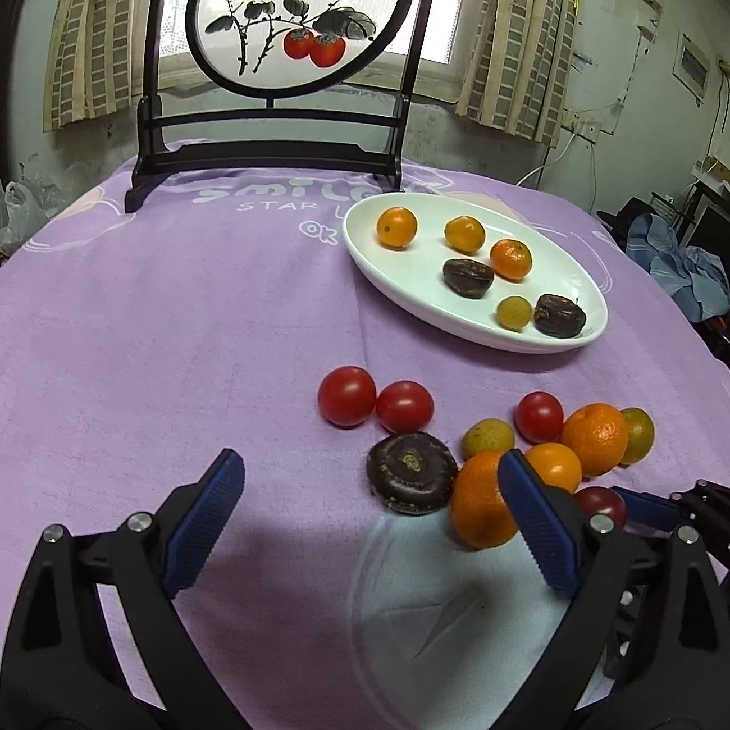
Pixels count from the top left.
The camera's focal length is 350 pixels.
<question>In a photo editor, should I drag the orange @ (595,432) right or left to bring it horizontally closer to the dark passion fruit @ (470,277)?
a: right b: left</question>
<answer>b</answer>
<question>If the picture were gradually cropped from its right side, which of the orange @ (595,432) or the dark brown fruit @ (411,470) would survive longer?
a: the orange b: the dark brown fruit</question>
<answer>b</answer>
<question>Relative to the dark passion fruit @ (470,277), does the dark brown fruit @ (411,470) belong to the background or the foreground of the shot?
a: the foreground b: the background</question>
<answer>a</answer>
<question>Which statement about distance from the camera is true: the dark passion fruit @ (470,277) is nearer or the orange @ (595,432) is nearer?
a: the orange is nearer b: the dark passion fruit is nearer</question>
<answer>a</answer>
